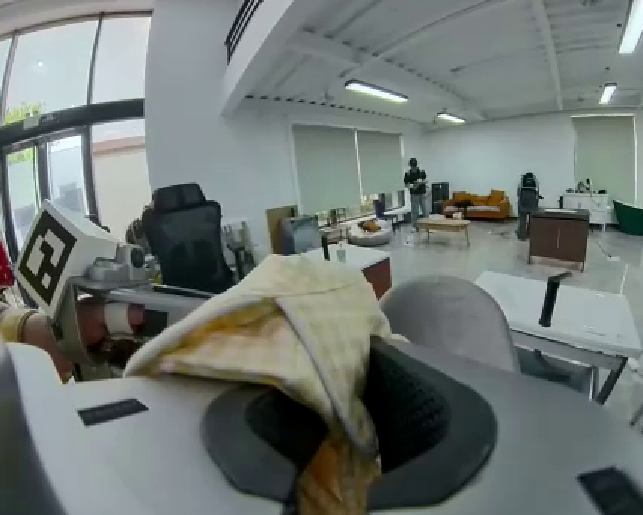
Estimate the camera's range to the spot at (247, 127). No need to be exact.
336 centimeters
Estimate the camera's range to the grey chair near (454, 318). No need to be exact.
39 centimeters
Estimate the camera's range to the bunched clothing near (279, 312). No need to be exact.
9 centimeters
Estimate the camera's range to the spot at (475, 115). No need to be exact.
375 centimeters
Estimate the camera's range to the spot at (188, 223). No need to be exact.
147 centimeters
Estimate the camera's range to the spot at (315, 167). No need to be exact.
424 centimeters
